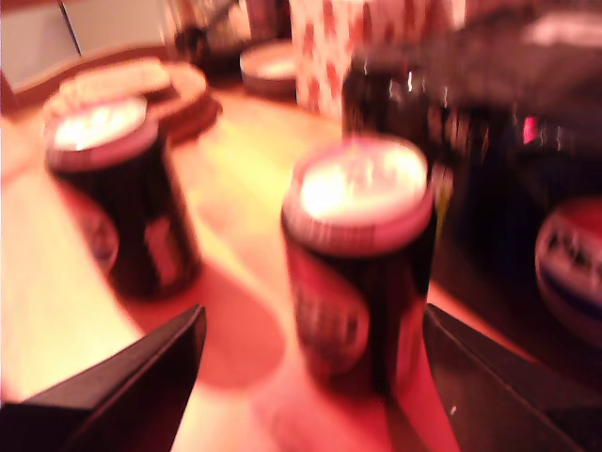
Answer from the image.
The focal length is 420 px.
**Depth to the can located at (x=357, y=265), please. Tell me briefly.**
15.7 centimeters from the camera.

**How far do you reckon the can located at (x=357, y=265) is from point (x=232, y=49)? Tell me briefly.**
51.6 centimeters

**Which one's further back, point (x=370, y=153) or point (x=374, y=51)? Tell me briefly.**
point (x=374, y=51)

**I'd like the distance from the camera to point (x=403, y=201). Tell me briefly.**
Around 15.5 centimeters.

**When you look at this photo, can you tell me which of the two, point (x=89, y=272) or point (x=35, y=351), is positioned farther away from the camera that took it? Answer in a sentence.**
Point (x=89, y=272) is further away.

